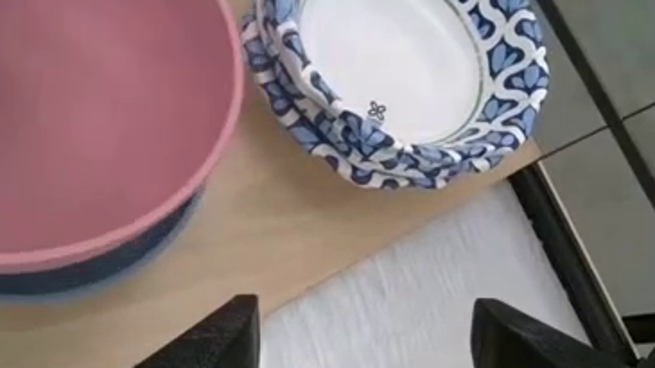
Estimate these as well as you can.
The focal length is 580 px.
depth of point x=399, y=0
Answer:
38.9 cm.
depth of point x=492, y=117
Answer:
36.0 cm.
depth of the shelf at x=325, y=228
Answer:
35.0 cm.
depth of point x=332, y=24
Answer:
36.2 cm.
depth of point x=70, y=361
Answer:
27.9 cm.
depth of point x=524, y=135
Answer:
33.6 cm.
